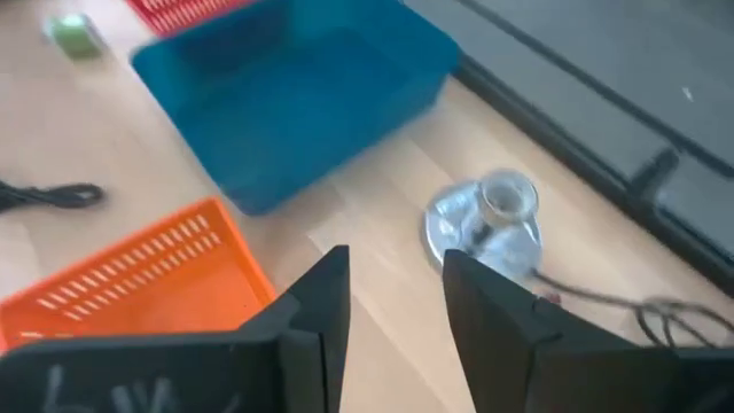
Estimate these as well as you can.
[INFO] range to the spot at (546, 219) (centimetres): 33.2
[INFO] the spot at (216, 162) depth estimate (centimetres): 35.4
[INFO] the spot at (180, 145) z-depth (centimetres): 36.4
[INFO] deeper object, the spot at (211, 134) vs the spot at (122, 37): spot at (122, 37)
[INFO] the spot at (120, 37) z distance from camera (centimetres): 43.6
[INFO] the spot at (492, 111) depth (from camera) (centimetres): 39.3
